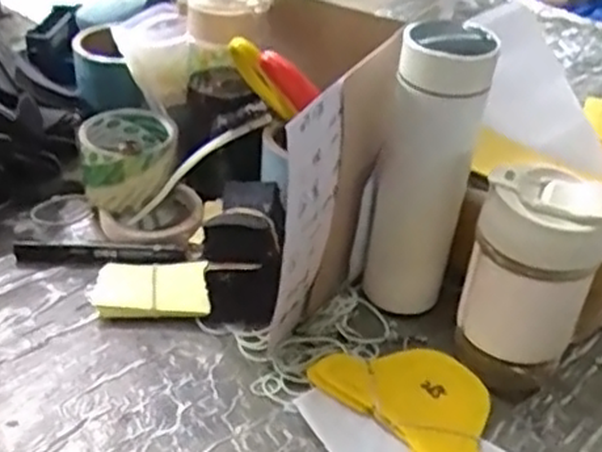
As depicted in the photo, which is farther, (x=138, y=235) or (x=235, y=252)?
(x=138, y=235)

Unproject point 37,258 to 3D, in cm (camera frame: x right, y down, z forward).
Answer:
(-22.6, 2.7, 65.1)

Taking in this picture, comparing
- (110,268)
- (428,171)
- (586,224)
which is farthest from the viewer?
(110,268)

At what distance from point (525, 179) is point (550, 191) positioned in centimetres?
1.8

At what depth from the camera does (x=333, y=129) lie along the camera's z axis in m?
0.51

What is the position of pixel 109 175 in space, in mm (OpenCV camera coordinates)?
(-168, -44, 670)

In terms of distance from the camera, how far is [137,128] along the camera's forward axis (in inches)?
28.66

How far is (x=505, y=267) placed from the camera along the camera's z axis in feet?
1.72

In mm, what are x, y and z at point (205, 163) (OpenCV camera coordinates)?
(-86, -56, 690)

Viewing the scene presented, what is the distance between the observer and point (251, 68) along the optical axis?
626mm

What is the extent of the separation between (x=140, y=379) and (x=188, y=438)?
6.4 centimetres

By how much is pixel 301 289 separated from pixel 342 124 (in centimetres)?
12.5

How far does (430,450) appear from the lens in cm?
51.2

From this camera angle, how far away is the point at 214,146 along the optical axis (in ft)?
2.20

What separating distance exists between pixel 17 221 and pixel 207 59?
0.743ft

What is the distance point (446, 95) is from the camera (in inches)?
20.35

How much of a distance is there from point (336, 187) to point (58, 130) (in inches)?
13.30

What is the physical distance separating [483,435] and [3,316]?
1.218ft

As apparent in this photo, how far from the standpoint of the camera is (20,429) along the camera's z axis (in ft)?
1.67

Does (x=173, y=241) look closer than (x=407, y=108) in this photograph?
No

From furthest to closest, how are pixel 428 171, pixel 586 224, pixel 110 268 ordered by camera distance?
pixel 110 268 > pixel 428 171 > pixel 586 224

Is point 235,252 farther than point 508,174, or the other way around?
point 235,252

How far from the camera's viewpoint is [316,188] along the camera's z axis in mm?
514
